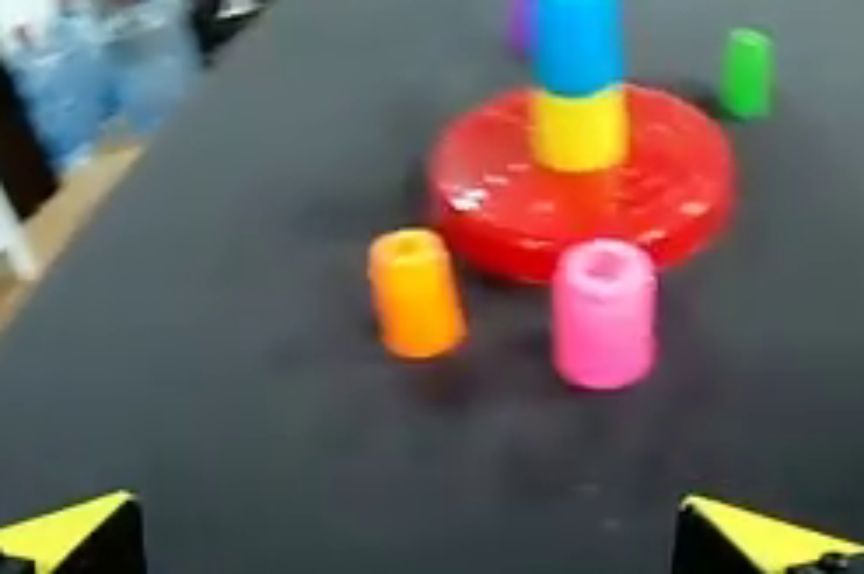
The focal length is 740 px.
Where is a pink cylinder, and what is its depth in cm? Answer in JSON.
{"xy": [606, 278], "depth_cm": 29.9}
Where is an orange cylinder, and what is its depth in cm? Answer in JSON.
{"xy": [414, 278], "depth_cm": 32.1}
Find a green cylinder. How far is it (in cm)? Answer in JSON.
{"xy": [746, 75], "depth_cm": 43.0}
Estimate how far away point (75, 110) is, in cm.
210.7
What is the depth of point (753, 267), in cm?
34.4
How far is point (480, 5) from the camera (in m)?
0.668
